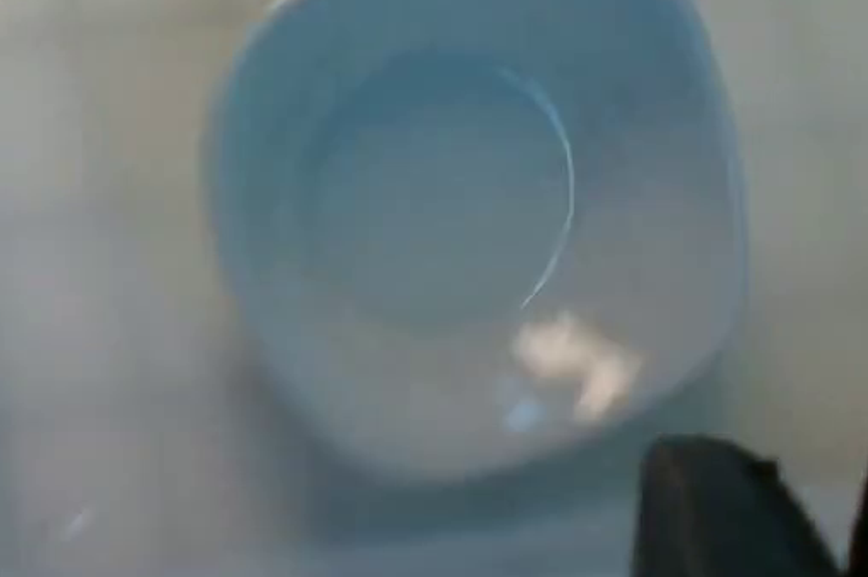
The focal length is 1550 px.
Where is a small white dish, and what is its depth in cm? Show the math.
Location: (472, 174)
Endpoints: (227, 276), (730, 122)
Size in pixels = √((730 - 227)² + (276 - 122)²) = 526 px
Real size ≈ 12.4 cm
Distance = focal length · real size / size in pixels = 1550 · 12.4 / 526 = 36.5 cm
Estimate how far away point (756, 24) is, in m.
0.397
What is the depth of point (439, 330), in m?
0.356
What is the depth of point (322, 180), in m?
0.359
